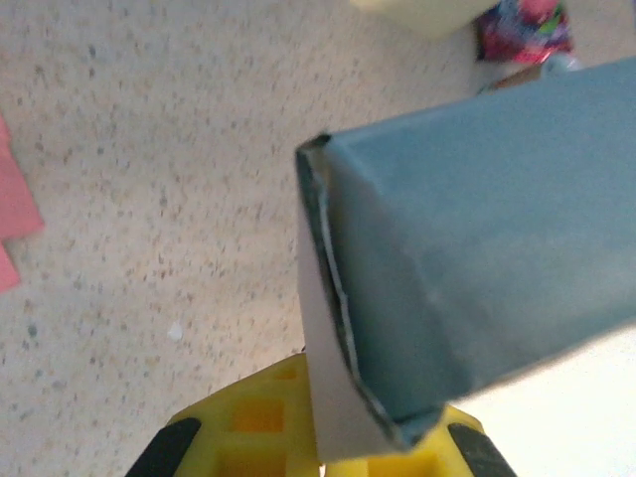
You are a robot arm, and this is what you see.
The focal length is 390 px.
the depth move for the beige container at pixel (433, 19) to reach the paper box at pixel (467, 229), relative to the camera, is closer
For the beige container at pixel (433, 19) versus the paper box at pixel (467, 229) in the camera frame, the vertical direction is up.
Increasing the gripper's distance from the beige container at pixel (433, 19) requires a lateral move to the left.
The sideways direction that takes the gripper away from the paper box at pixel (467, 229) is left.
